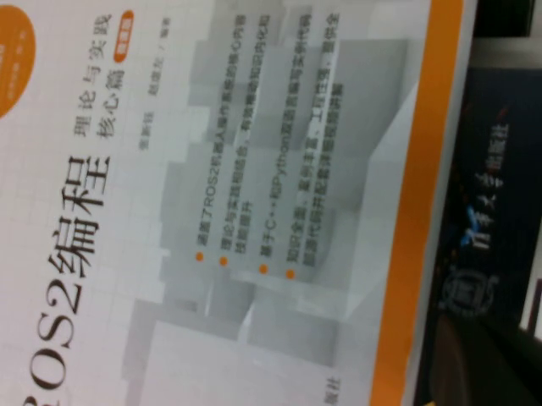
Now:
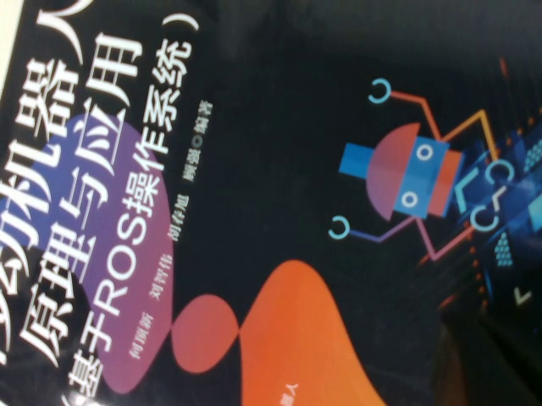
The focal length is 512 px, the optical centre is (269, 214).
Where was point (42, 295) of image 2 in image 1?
out of view
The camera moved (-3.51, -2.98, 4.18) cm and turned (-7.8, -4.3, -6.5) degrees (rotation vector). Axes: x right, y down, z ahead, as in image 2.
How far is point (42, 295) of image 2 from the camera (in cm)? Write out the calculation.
Same point in image 1: out of view, so can't triangulate
Depth by eye ≈ 19.3 cm
